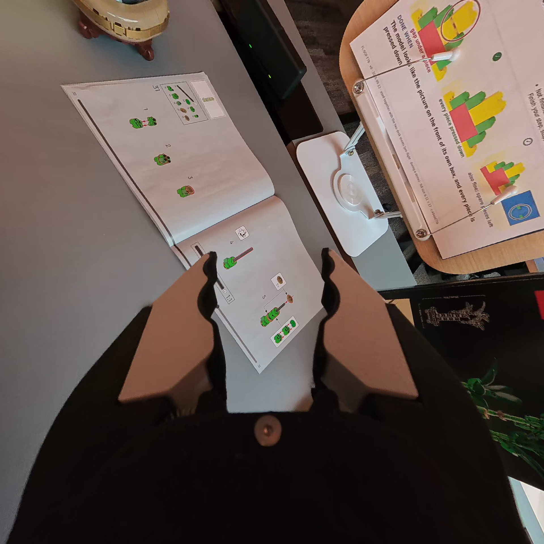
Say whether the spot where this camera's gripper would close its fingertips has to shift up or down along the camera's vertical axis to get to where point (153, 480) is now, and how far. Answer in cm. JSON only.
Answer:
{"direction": "down", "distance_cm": 5.3}

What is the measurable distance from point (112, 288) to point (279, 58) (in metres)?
0.402

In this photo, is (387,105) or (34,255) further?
(387,105)

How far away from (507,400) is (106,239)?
1.403 feet

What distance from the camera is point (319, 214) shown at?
40.1 centimetres

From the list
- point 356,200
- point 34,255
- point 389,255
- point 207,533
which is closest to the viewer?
point 207,533

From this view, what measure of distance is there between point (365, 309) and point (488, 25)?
12.70 inches

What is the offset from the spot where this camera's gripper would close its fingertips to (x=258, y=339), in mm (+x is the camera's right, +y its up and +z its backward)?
(-16, -103, -153)

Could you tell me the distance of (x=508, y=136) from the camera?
0.766 feet

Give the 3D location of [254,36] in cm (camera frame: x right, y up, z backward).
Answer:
(-2.7, 36.4, -35.3)

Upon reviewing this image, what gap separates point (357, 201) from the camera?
441 millimetres

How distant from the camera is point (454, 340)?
251 millimetres

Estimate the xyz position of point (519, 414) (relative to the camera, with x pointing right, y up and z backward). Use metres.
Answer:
(0.231, -0.133, -0.213)

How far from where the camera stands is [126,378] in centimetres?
6.5

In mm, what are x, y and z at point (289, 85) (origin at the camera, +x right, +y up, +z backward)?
(28, 299, -367)

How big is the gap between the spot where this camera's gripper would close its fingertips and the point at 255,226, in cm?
17.8

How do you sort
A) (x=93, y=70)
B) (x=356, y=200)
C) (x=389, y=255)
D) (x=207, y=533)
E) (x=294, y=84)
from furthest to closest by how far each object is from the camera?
(x=389, y=255), (x=356, y=200), (x=294, y=84), (x=93, y=70), (x=207, y=533)

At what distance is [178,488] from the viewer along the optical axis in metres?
0.042

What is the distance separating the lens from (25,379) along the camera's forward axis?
7.59 inches

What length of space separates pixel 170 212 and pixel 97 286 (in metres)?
0.108

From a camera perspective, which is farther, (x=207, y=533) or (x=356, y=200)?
(x=356, y=200)

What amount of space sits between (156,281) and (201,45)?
0.350 m

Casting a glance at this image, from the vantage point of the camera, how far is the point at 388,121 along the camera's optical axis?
273mm

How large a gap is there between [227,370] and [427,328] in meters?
0.247

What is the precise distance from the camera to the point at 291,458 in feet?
0.151

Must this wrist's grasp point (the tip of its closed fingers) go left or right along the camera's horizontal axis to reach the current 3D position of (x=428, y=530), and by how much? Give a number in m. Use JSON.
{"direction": "right", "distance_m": 0.028}
